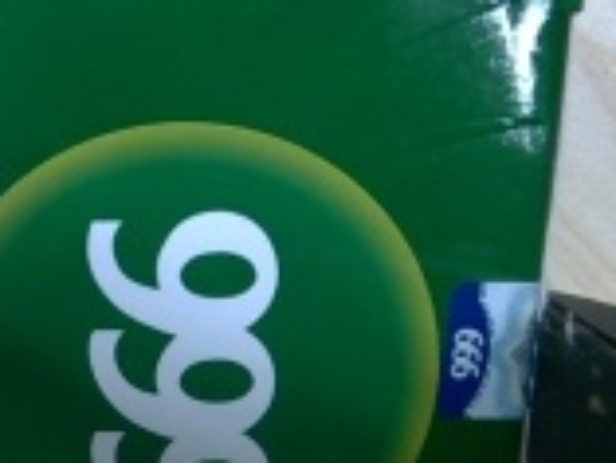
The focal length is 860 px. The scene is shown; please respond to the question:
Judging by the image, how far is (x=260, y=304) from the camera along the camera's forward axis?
80 millimetres

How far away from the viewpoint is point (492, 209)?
82 mm

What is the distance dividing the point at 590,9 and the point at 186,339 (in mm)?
122

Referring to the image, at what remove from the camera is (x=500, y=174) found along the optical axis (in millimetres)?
82

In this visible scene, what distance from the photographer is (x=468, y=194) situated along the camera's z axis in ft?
0.268

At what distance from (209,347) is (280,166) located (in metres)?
0.018

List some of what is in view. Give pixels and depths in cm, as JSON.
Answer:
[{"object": "green box", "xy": [182, 103], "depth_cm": 7.5}]

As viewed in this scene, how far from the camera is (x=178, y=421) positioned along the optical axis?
81 millimetres

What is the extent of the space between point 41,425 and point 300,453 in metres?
0.025

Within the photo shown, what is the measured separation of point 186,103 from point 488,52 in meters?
0.026

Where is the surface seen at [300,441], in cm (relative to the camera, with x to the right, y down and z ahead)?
(-0.1, 2.0, 8.3)

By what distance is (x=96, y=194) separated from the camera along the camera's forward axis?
0.248 ft

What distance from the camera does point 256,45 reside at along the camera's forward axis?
0.075 meters

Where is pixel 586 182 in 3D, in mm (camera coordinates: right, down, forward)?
(50, -9, 179)

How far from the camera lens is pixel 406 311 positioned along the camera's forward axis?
0.083 m
